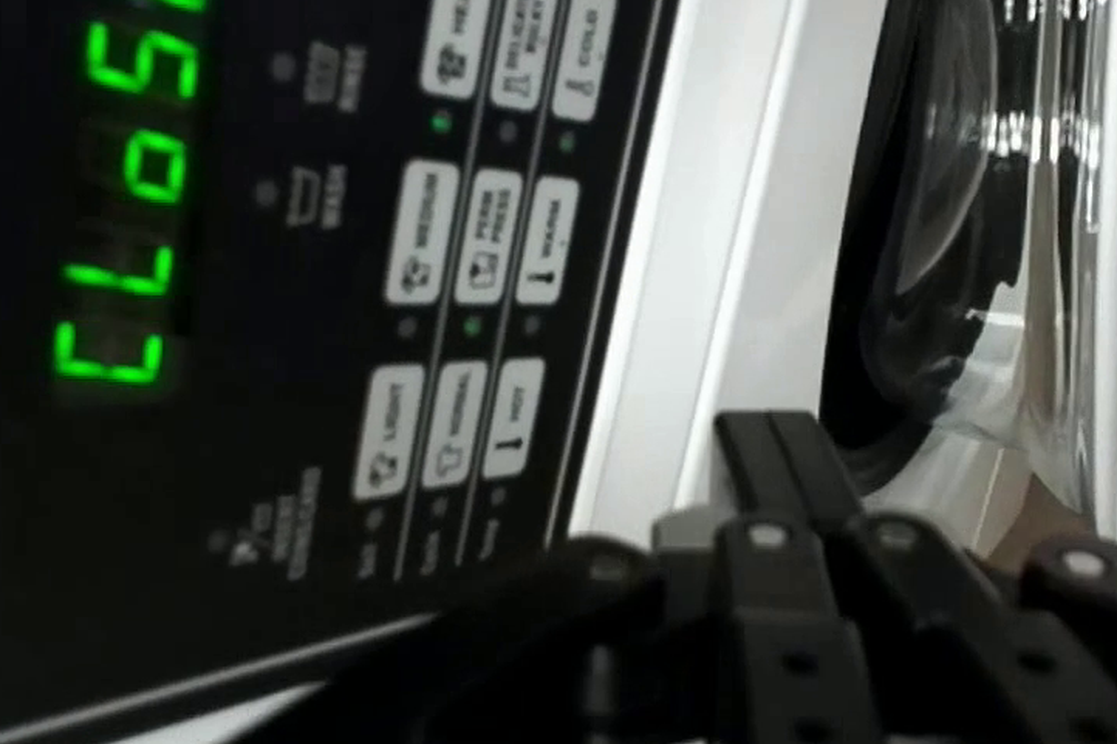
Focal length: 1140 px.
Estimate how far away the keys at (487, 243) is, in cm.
20.1
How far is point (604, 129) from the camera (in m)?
0.212
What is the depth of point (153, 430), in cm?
16.0
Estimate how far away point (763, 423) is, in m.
0.162
